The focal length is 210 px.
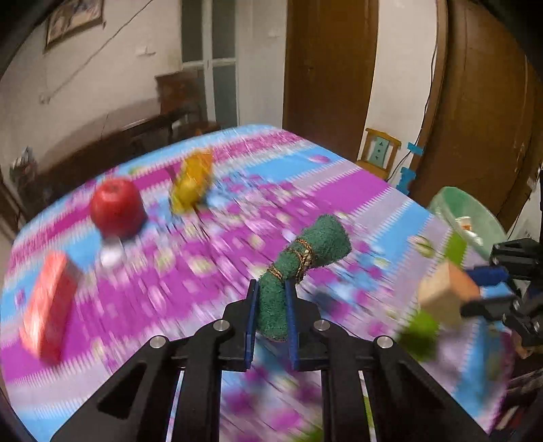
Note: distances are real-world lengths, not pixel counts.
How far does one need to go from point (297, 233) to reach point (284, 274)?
0.12 metres

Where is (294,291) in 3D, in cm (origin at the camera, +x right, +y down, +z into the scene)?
(1.2, 3.1, 10.5)

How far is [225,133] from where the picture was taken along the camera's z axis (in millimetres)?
464

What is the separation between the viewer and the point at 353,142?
5.319 ft

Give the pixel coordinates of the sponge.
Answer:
(445,292)

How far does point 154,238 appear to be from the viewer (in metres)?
0.22

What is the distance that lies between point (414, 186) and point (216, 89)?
213.6cm

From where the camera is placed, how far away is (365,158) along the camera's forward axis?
1.37 meters

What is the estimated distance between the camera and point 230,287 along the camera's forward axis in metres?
0.18

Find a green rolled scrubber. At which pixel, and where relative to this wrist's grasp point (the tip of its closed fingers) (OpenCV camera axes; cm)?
(305, 262), offset (2.1, -1.7, -0.8)

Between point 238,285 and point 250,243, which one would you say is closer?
point 238,285

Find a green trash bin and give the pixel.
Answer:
(472, 217)

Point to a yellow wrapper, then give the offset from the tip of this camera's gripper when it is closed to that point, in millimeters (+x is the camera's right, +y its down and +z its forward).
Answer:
[192,182], offset (-102, -98, 119)

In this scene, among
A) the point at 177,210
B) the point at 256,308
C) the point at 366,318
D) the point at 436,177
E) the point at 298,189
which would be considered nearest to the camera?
the point at 256,308

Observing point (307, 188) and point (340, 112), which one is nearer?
point (307, 188)

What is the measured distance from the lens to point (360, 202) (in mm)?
287

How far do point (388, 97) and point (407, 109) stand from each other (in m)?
0.15

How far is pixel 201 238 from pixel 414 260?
25.6cm

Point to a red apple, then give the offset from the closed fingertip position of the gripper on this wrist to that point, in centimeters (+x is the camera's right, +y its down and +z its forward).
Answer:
[117, 207], offset (-17.6, -6.2, 5.9)

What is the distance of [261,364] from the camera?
0.447ft

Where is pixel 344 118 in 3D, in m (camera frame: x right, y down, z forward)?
(0.644, -0.989, 1.559)

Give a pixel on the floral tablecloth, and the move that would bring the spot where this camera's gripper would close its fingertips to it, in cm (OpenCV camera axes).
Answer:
(204, 272), offset (-6.6, 0.5, 6.3)

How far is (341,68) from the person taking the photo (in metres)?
1.28
